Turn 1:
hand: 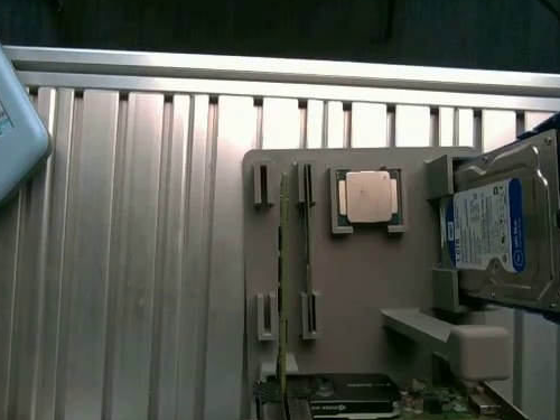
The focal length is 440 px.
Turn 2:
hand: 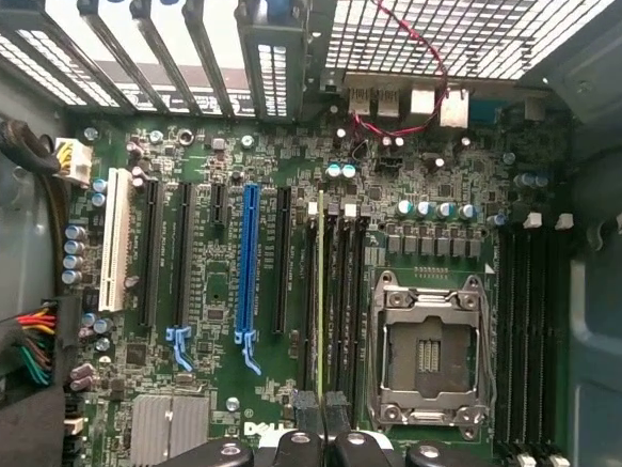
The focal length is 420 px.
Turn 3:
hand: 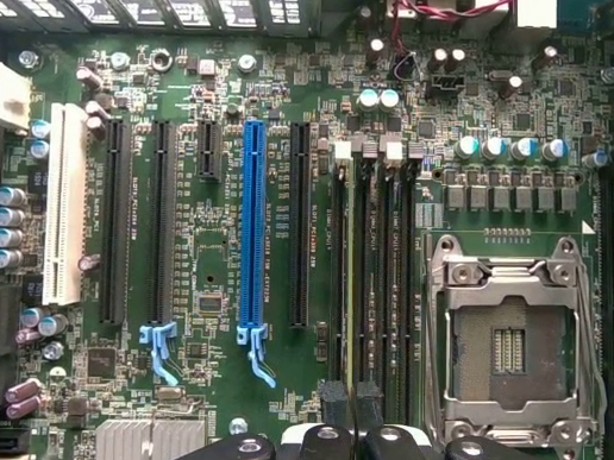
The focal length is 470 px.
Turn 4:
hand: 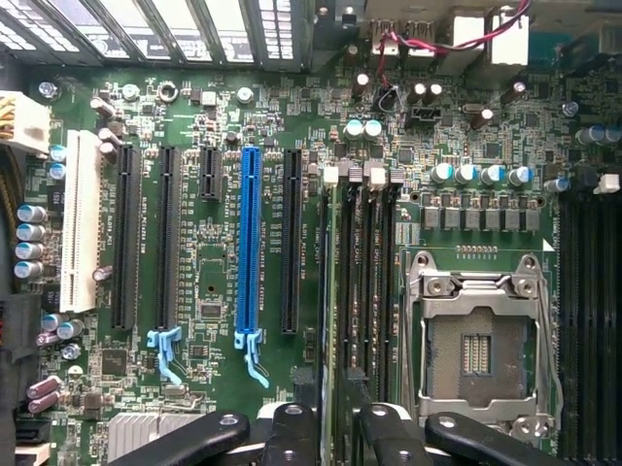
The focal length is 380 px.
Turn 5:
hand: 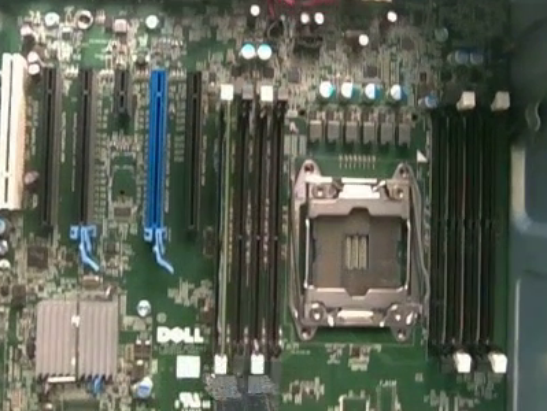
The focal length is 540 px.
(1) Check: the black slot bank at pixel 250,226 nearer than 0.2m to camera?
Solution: No
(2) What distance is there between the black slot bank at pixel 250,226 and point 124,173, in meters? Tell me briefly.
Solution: Somewhere around 0.08m.
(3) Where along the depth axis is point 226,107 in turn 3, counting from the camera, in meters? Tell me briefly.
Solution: Depth: 0.22m.
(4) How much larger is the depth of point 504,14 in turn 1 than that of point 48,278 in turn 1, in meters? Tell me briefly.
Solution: Close to 0.99m.
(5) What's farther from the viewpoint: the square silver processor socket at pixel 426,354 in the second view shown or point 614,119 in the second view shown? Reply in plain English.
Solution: The square silver processor socket at pixel 426,354 in the second view shown.
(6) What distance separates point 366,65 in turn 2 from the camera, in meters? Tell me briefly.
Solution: Somewhere near 0.24m.
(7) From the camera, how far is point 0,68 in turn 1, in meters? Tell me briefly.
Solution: Depth: 0.34m.
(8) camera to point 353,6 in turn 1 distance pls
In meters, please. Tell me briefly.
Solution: Maybe 1.31m.
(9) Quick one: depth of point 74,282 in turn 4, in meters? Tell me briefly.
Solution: Close to 0.18m.
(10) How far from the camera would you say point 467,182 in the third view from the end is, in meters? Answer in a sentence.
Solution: I'd estimate 0.21m.
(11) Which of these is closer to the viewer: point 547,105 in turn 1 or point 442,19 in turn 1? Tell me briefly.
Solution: point 547,105 in turn 1
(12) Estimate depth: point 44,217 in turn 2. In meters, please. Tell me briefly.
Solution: 0.25m from the camera.
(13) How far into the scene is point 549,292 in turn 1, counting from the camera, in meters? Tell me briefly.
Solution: Somewhere near 0.25m.
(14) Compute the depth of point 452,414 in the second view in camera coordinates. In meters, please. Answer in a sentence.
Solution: The depth is 0.26m.
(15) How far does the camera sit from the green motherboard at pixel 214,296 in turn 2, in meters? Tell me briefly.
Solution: About 0.26m.
